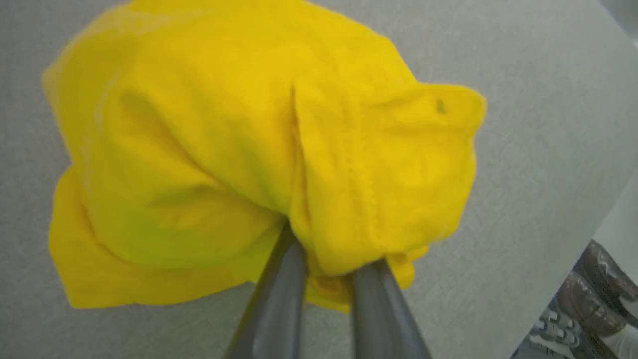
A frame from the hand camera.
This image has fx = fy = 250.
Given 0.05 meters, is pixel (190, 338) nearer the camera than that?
No.
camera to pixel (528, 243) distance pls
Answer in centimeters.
18.3 centimeters.
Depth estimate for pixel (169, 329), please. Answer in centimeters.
11.9 centimeters.
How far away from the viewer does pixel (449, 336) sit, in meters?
0.153 meters.
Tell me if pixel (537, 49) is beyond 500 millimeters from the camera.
No.
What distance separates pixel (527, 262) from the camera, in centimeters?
17.9 centimeters.
